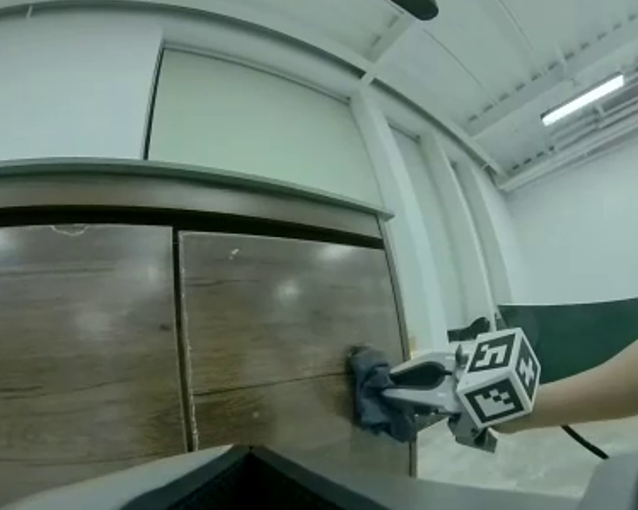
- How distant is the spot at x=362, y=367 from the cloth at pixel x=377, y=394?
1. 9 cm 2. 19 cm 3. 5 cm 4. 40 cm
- 3.
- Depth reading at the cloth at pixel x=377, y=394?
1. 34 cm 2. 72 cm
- 1.
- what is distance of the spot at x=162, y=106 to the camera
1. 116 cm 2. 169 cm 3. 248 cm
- 1.
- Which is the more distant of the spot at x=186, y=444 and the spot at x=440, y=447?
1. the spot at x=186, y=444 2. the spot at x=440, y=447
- 2.
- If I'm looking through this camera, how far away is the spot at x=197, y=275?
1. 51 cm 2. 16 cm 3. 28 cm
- 3.
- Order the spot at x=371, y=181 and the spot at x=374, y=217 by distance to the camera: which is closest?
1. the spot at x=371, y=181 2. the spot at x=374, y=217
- 2.
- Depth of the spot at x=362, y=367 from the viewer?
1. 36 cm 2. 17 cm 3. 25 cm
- 1.
